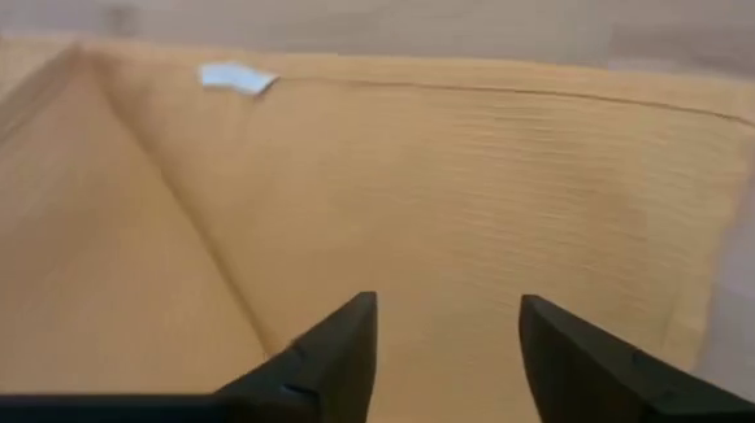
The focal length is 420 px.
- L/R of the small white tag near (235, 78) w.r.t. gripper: left
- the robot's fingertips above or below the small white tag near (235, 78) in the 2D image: below
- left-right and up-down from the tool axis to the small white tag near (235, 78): left 4.5 inches / up 2.2 inches
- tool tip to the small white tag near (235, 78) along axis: 6.6 inches
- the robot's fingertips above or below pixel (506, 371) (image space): above
